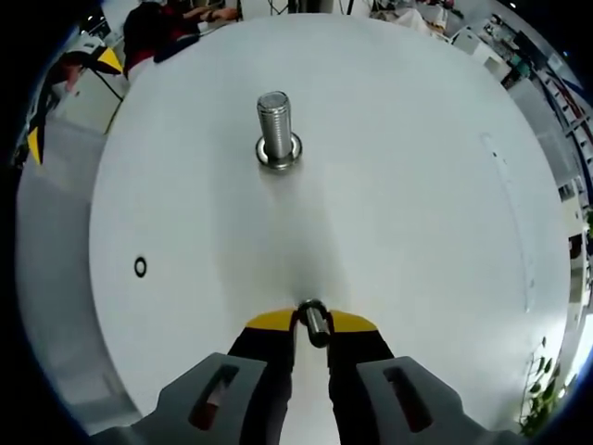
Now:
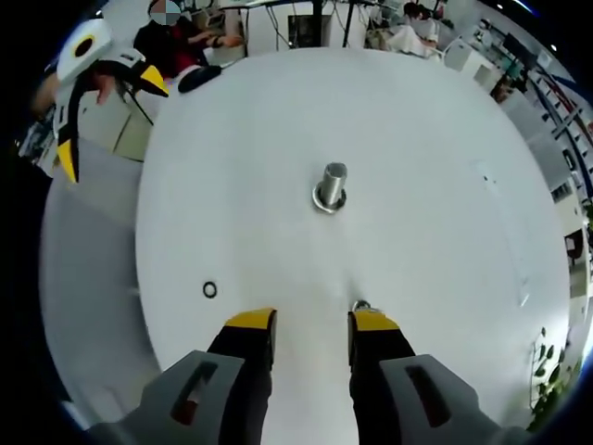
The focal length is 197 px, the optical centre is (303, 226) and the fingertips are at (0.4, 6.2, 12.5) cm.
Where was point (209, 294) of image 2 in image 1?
[140, 273]
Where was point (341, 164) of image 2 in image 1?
[279, 92]
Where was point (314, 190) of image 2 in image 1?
[260, 142]
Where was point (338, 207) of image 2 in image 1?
[291, 162]
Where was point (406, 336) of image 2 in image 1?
[384, 338]
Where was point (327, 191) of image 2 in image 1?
[269, 137]
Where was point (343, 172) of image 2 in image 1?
[280, 102]
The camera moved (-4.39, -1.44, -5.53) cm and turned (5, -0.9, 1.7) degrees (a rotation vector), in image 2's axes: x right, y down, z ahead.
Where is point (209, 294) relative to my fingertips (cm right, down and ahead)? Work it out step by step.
Same point in image 1: (140, 273)
Lens distortion: too large to triangulate
Depth by eye: about 18.4 cm
Right of the camera: about -9.9 cm
Down from the camera: about 7.3 cm
Offset = (right, down, depth) - fingertips = (-9.9, 7.3, 18.4) - (0.4, 6.2, 12.5) = (-10.3, 1.1, 5.9) cm
Between the fingers? no
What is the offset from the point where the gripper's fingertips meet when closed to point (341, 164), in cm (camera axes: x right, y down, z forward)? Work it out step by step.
Same point in image 1: (279, 92)
Lens distortion: too large to triangulate
Depth by eye: about 15.7 cm
Right of the camera: about 3.2 cm
Down from the camera: about -5.2 cm
Offset = (right, down, depth) - fingertips = (3.2, -5.2, 15.7) - (0.4, 6.2, 12.5) = (2.8, -11.4, 3.2) cm
Between the fingers? no
